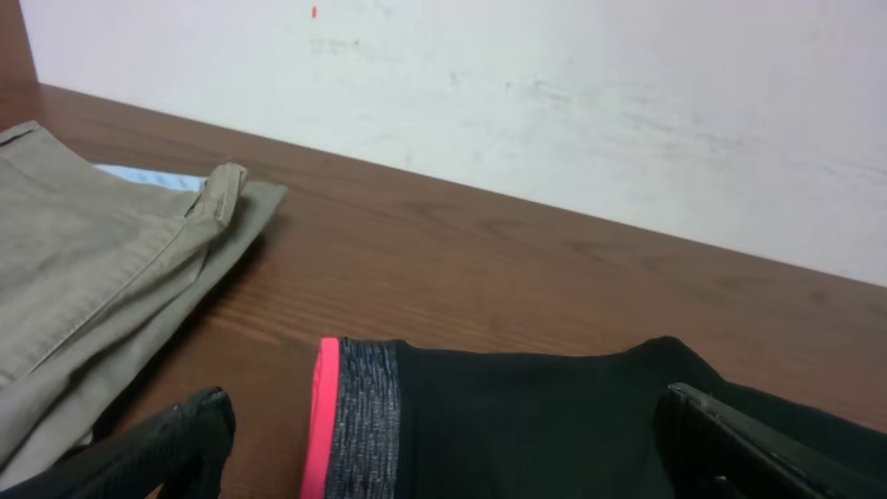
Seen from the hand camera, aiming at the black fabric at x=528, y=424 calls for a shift down.
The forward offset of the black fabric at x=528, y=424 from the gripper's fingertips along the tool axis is 139 mm.
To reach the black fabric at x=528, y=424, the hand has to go right.
